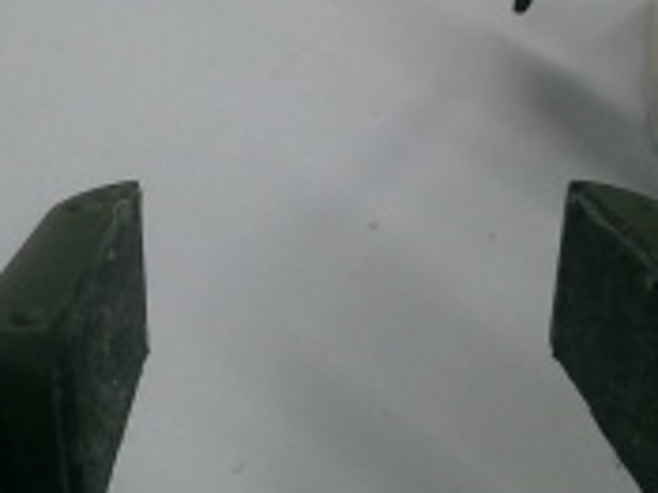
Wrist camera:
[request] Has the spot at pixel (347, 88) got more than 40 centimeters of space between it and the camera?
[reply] no
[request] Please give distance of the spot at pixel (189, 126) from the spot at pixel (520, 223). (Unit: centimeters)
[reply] 8.4 centimeters
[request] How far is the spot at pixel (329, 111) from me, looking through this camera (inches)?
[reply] 7.9 inches
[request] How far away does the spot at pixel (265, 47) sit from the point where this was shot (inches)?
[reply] 8.4 inches
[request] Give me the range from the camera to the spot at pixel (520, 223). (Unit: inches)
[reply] 7.2 inches
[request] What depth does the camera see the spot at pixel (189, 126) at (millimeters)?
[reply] 203 millimeters
